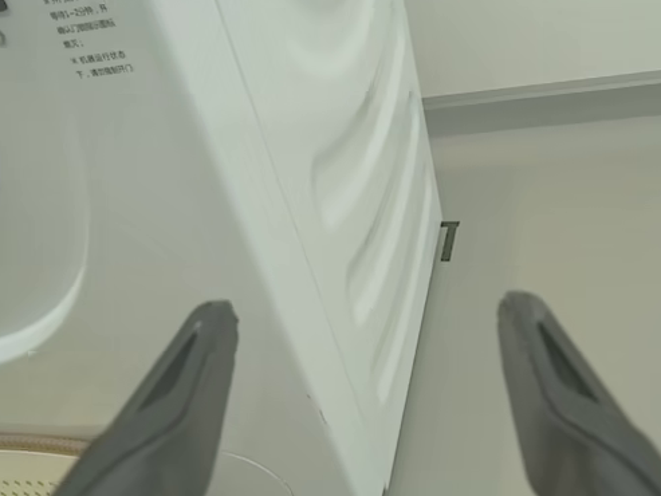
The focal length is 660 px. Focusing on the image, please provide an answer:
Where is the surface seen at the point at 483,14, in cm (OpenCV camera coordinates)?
(21.2, -32.2, 89.3)

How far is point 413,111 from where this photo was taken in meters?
0.718

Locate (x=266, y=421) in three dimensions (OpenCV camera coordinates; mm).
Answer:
(-43, 120, 464)

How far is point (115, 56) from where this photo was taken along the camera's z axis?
0.299m

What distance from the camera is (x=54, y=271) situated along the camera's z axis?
43.4 centimetres

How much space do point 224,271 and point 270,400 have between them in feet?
0.377

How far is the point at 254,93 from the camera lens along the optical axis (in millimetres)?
362

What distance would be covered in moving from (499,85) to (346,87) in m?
0.527

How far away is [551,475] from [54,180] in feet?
1.163

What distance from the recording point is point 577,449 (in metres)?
0.081

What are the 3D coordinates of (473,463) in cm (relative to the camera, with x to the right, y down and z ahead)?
(13.0, 19.3, 59.1)

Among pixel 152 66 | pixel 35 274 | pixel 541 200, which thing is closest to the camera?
pixel 152 66

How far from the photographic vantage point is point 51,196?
393 millimetres

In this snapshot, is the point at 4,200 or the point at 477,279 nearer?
the point at 4,200

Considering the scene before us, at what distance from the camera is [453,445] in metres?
0.610

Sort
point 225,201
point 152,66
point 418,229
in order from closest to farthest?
point 152,66 < point 225,201 < point 418,229

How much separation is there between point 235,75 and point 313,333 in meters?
0.174

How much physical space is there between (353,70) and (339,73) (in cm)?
3.3

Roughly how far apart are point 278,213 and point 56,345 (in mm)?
191

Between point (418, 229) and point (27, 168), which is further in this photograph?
point (418, 229)

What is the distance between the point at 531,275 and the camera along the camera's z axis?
75.6 centimetres

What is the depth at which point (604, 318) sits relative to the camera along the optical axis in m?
0.681

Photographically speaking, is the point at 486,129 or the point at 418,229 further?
the point at 486,129
